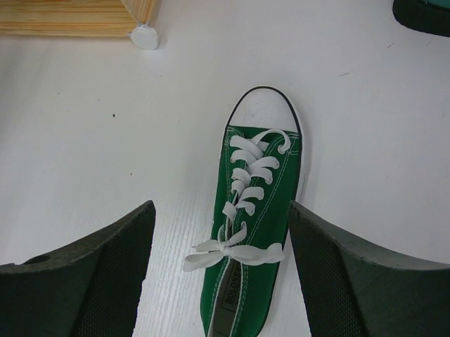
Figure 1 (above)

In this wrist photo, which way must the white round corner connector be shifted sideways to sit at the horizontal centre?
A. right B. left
A
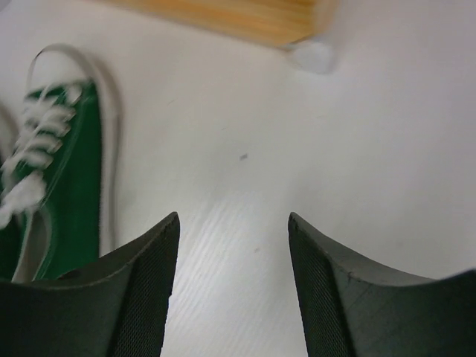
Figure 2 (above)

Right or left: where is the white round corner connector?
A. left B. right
B
